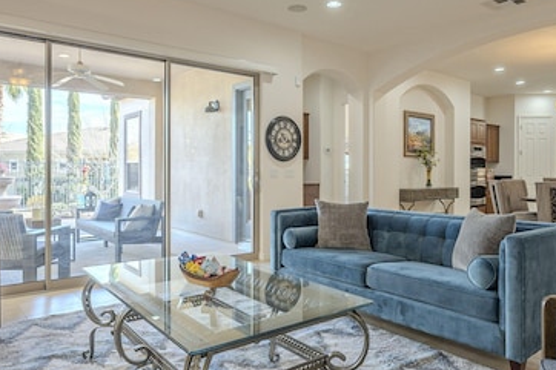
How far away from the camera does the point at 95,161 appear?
15.2 feet

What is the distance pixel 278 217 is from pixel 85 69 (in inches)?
98.0

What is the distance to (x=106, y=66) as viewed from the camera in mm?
4722

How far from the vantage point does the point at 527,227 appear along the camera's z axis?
2.96 meters

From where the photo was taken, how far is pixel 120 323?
222 centimetres

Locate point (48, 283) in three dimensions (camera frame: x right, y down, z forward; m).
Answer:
(-2.13, 0.91, 4.23)

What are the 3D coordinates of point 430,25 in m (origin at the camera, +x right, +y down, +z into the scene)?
(1.92, -2.00, 5.43)

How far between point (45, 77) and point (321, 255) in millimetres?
3042

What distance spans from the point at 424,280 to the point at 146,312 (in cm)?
169

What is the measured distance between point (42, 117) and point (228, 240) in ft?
9.61

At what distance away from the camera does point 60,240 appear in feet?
14.3

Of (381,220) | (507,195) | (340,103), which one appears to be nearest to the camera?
(381,220)

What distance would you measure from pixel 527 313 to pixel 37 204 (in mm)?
4078

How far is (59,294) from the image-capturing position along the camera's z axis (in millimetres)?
4119

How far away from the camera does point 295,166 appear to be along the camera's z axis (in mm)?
5815

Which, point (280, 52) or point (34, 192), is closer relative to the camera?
point (34, 192)

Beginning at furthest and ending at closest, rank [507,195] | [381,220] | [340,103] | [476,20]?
[340,103] → [507,195] → [476,20] → [381,220]

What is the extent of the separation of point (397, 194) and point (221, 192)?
2.95 m

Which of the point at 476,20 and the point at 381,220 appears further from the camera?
the point at 476,20

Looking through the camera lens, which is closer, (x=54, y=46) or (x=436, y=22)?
(x=54, y=46)

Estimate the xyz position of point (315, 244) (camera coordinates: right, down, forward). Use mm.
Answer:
(346, 539, 3996)

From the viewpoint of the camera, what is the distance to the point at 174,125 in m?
6.56

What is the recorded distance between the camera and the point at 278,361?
101 inches
